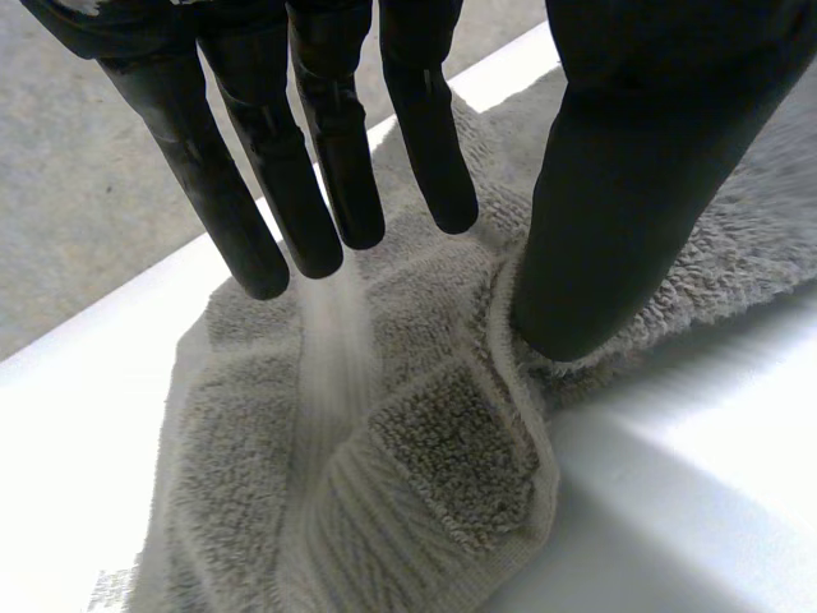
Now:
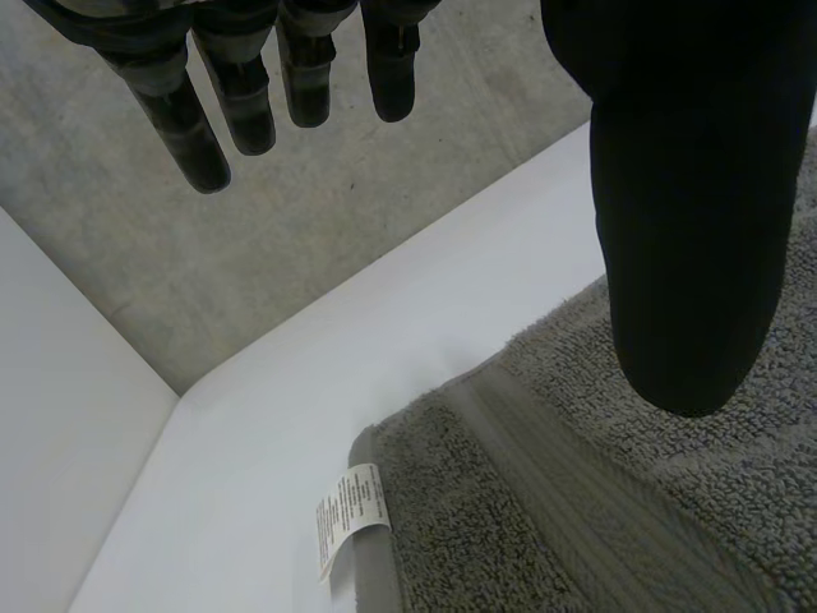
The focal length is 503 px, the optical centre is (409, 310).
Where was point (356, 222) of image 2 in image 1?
[117, 229]
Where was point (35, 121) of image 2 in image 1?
out of view
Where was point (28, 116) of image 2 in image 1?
out of view
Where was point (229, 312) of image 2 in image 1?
out of view
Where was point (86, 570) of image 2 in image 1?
out of view
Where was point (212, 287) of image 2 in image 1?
out of view
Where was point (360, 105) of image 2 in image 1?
[111, 100]
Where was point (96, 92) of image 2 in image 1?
out of view
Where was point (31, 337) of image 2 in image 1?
out of view
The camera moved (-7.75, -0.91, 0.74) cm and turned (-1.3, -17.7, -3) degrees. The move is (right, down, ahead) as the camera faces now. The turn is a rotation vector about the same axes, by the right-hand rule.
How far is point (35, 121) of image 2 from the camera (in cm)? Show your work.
Match in image 1: out of view, so can't triangulate
Estimated depth ≈ 56.8 cm
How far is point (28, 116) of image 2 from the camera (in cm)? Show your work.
Match in image 1: out of view, so can't triangulate
Estimated depth ≈ 56.5 cm
